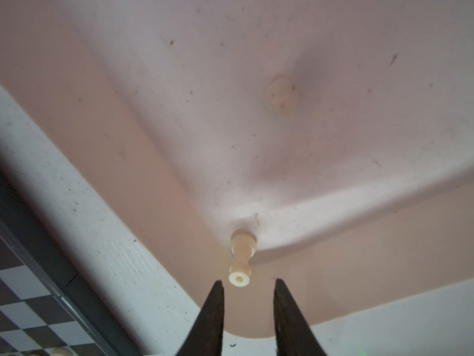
Q1. Report fingertip-to-small cream-white plastic chessman seen at (243, 244) range. In cm, please.
A1. Approximately 3.7cm.

